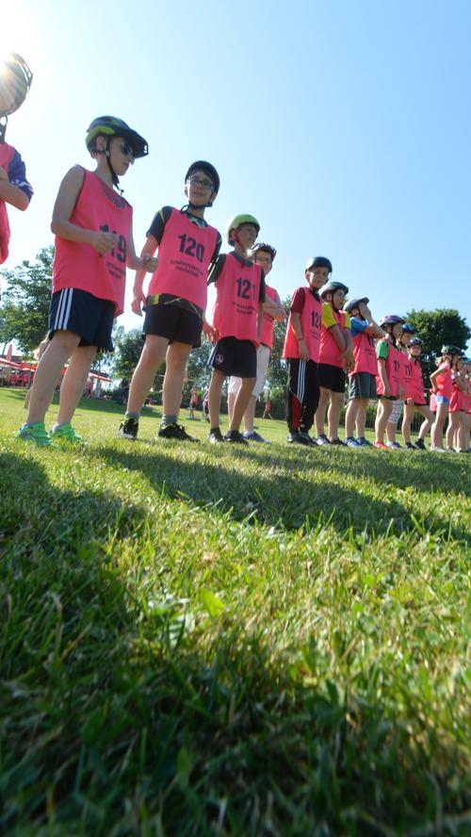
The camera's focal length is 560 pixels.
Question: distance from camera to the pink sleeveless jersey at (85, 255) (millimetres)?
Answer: 2446 millimetres

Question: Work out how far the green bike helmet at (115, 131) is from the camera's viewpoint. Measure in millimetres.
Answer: 2549 millimetres

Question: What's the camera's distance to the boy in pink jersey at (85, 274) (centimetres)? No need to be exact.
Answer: 244 centimetres

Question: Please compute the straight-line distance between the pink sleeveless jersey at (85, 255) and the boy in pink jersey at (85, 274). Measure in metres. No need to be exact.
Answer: 0.08 metres

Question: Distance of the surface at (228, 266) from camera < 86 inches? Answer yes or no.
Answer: No

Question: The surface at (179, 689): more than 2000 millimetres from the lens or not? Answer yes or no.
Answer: No

